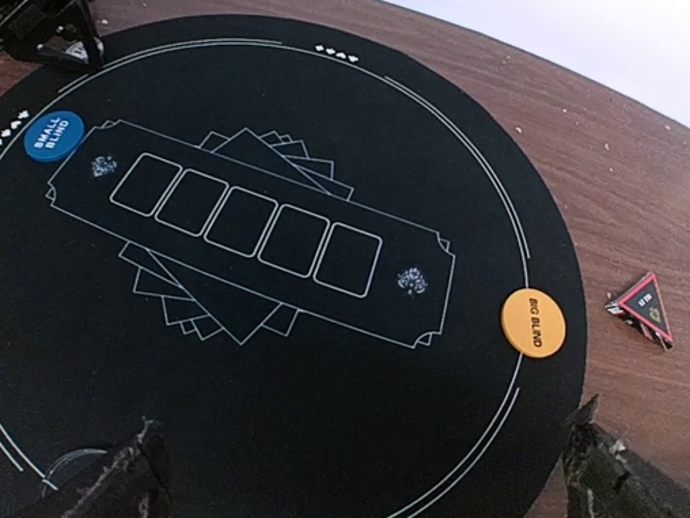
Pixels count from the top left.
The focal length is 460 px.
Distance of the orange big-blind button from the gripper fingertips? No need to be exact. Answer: 22 cm
